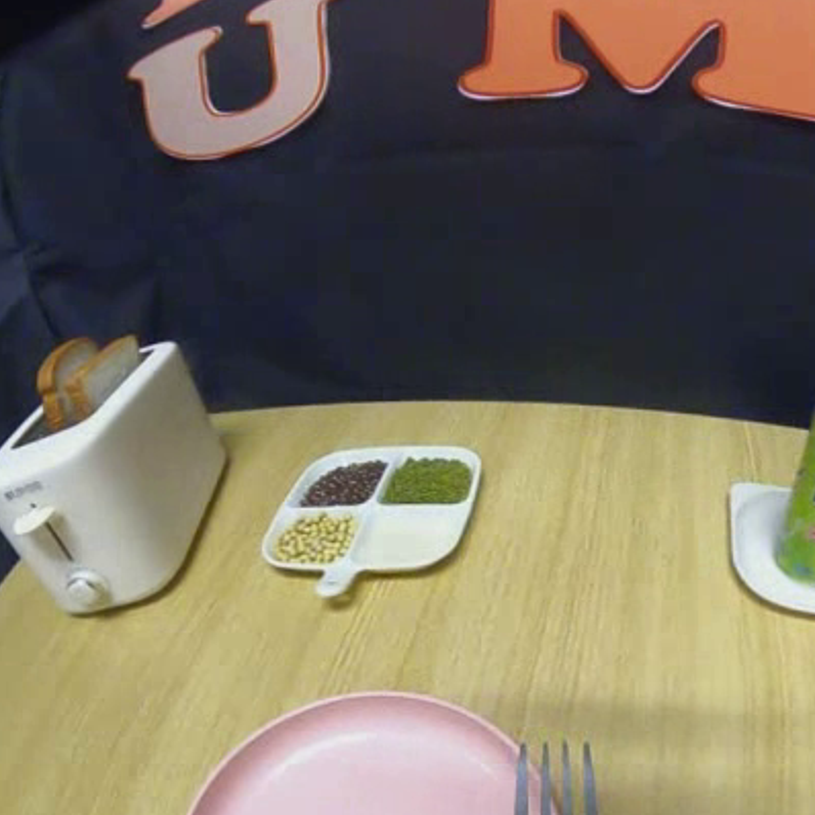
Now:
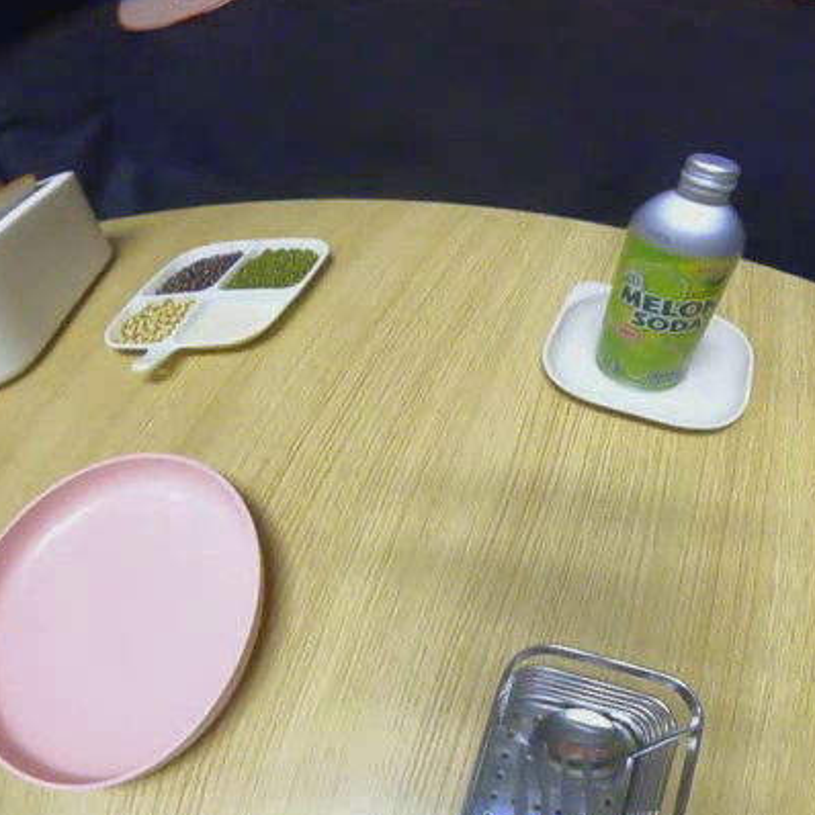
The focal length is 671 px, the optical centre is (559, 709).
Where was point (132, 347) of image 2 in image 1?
[299, 567]
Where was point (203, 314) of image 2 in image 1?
[371, 532]
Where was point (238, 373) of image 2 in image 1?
[433, 600]
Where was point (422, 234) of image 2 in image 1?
[557, 447]
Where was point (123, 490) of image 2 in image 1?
[350, 727]
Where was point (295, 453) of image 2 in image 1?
[530, 686]
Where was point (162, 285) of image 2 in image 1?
[307, 496]
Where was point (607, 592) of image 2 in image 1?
out of view
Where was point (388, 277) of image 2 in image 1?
[548, 489]
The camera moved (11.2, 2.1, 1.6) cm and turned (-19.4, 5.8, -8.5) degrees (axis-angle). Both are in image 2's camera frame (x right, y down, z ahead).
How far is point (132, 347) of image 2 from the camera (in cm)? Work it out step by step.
In image 1: (299, 567)
Lens distortion: too large to triangulate
Estimated depth ≈ 33.5 cm
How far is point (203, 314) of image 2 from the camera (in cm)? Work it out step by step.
In image 1: (371, 532)
Lens distortion: too large to triangulate
Estimated depth ≈ 35.0 cm
